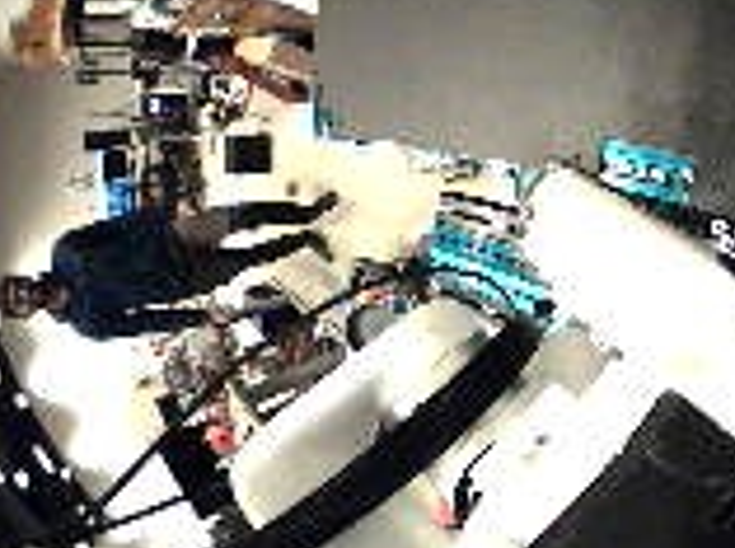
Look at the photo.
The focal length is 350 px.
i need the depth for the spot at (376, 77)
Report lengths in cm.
51.0 cm
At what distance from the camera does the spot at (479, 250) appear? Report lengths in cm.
55.1 cm
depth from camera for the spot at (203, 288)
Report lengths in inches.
69.0 in
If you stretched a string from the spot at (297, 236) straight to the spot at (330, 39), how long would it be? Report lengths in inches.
65.4 in
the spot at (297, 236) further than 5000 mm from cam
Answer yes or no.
No
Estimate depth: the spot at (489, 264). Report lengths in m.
0.545 m
